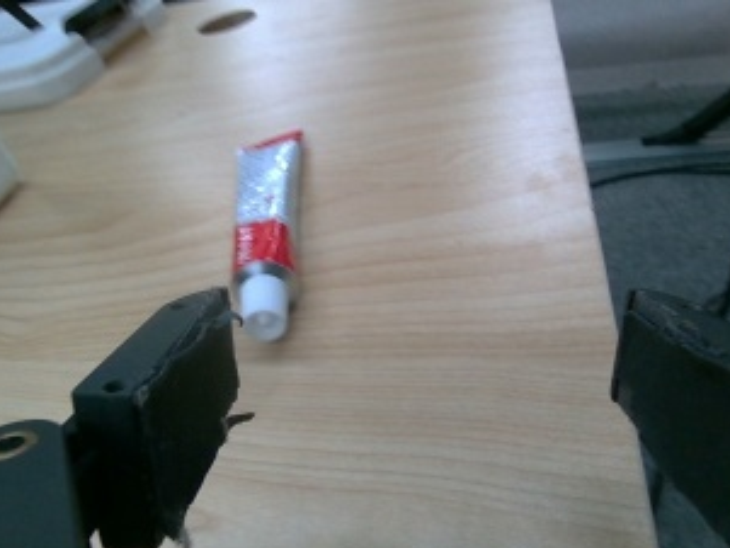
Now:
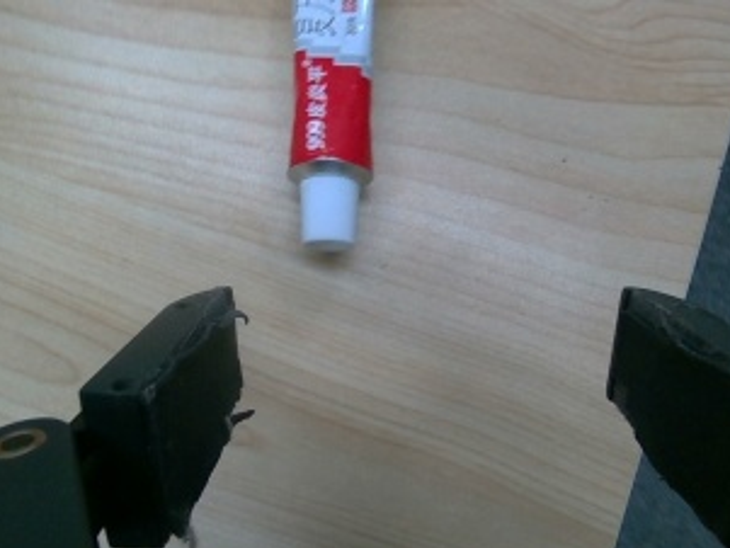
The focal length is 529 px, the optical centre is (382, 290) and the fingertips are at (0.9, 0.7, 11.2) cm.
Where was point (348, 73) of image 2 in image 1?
[268, 223]
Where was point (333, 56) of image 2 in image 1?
[258, 220]
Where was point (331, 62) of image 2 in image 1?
[257, 223]
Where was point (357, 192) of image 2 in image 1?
[285, 287]
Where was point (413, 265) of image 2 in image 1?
[349, 340]
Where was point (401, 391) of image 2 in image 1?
[354, 440]
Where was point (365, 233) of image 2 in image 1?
[306, 331]
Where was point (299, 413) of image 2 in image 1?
[255, 484]
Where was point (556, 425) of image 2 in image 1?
[527, 430]
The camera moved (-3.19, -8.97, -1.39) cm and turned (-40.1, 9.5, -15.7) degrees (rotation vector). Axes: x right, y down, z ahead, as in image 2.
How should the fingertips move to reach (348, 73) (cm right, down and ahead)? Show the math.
Same point in image 1: (268, 223)
Lens distortion: small
With the camera's turn undone = (268, 223) rotated by (40.1, -9.5, 15.7) degrees = (191, -378)
Disparity in y = -378 - 73 = -451 px
Pixels from centre = -378 - 290 = -668 px
Depth = (focal length * move down - pixels from centre * move ahead) / disparity = (529 * (-8.97) - (-668) * (-1.39)) / (-451) = (-4745.13 - 928.52) / (-451) = -5673.65 / (-451) = 12.6 cm
Right of the camera = (x - centre x) * depth / focal length = (348 - 382) * 12.6 / 529 = -0.8 cm
Down from the camera = (y - centre y) * depth / focal length = (73 - 290) * 12.6 / 529 = -5.2 cm
From the fingertips = (right, down, depth) - fingertips = (-0.8, -5.2, 12.6) - (0.9, 0.7, 11.2) = (-1.7, -5.9, 1.4) cm
Between the fingers? no
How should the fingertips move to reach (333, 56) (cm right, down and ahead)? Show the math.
Same point in image 1: (258, 220)
Lens distortion: small
With the camera's turn undone = (258, 220) rotated by (40.1, -9.5, 15.7) degrees = (175, -393)
Disparity in y = -393 - 56 = -449 px
Pixels from centre = -393 - 290 = -683 px
Depth = (focal length * move down - pixels from centre * move ahead) / disparity = (529 * (-8.97) - (-683) * (-1.39)) / (-449) = (-4745.13 - 949.37) / (-449) = -5694.5 / (-449) = 12.7 cm
Right of the camera = (x - centre x) * depth / focal length = (333 - 382) * 12.7 / 529 = -1.2 cm
Down from the camera = (y - centre y) * depth / focal length = (56 - 290) * 12.7 / 529 = -5.6 cm
From the fingertips = (right, down, depth) - fingertips = (-1.2, -5.6, 12.7) - (0.9, 0.7, 11.2) = (-2.1, -6.3, 1.5) cm
Between the fingers? no
